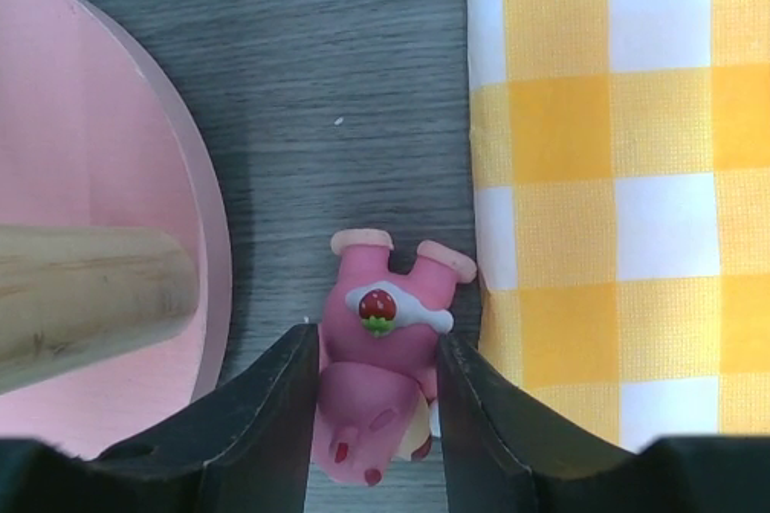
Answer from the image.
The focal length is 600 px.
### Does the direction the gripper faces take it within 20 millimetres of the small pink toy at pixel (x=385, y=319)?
yes

